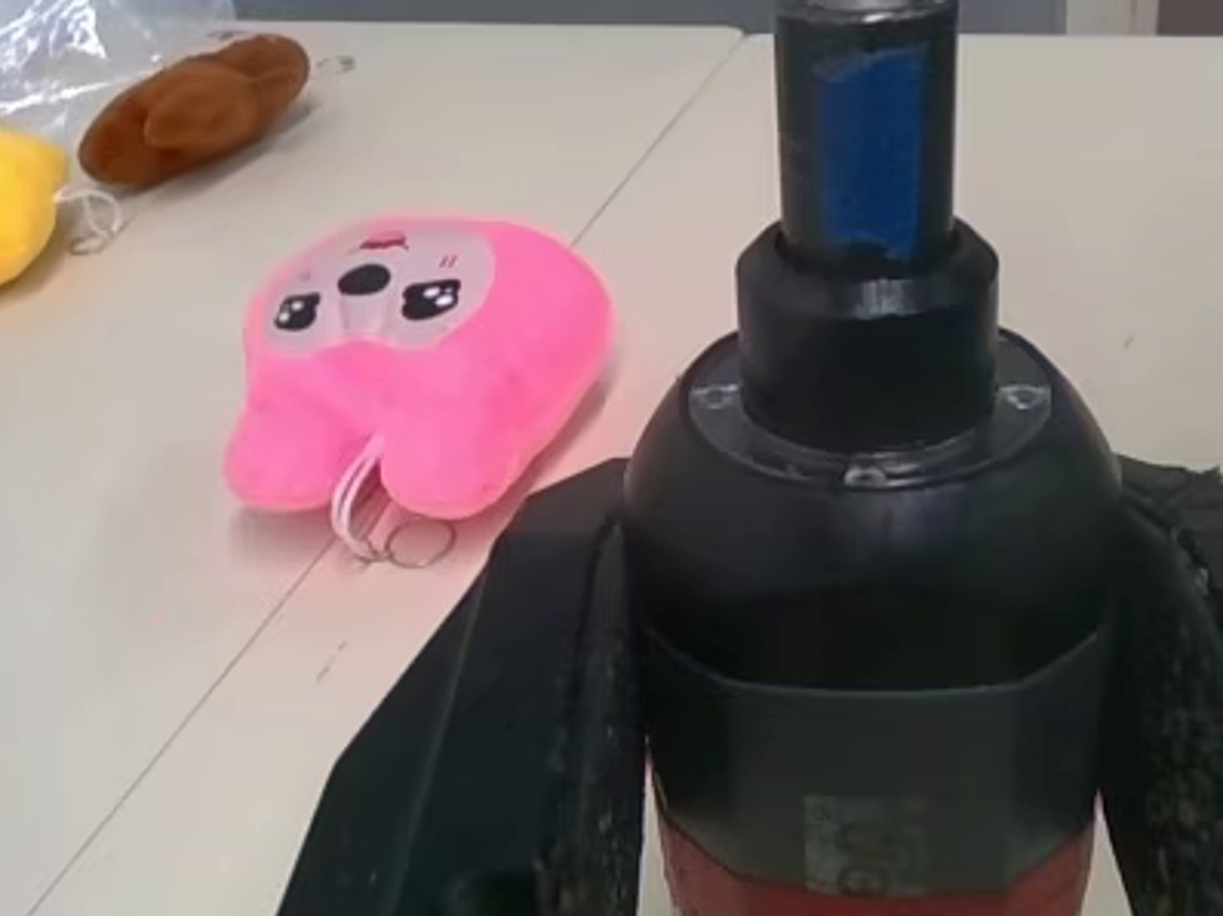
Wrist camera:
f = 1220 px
gripper aperture needed for the pink plush toy? A rough figure will do. -> 3 in
please estimate depth for the pink plush toy
A rough figure will do. -> 11 in
